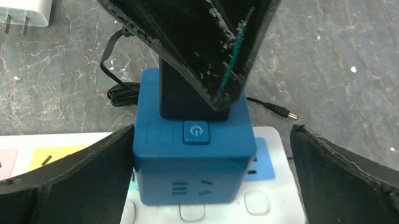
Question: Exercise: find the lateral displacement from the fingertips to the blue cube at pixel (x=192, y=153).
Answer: 0.9 cm left

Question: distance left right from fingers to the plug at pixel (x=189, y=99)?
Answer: 1.1 cm left

